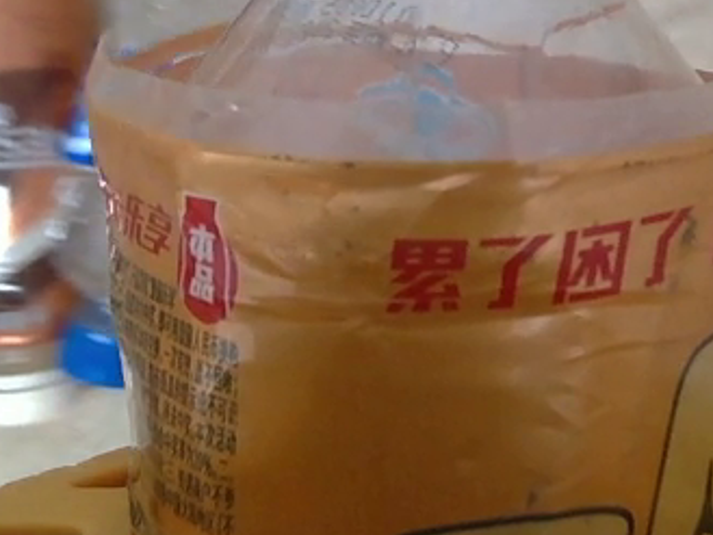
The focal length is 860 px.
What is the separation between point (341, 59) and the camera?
65 millimetres

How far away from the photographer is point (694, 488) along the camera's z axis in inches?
2.43

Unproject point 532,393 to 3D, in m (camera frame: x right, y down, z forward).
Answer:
(0.011, 0.008, 0.055)

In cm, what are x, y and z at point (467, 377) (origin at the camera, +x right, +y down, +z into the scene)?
(0.7, 0.7, 5.4)

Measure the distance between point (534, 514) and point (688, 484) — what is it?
0.043 ft

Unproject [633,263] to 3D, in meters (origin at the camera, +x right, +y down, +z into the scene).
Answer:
(0.018, 0.000, 0.055)

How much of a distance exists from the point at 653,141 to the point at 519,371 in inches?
0.68

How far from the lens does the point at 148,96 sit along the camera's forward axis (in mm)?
63

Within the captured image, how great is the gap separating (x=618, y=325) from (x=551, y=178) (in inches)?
0.45

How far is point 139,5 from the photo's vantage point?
0.989ft

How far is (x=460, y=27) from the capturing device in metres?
0.07

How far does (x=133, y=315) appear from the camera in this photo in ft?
0.21

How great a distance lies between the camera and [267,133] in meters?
0.06

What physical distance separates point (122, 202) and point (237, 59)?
1.5cm

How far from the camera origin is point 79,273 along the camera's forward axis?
306 mm

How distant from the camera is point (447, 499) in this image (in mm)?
56
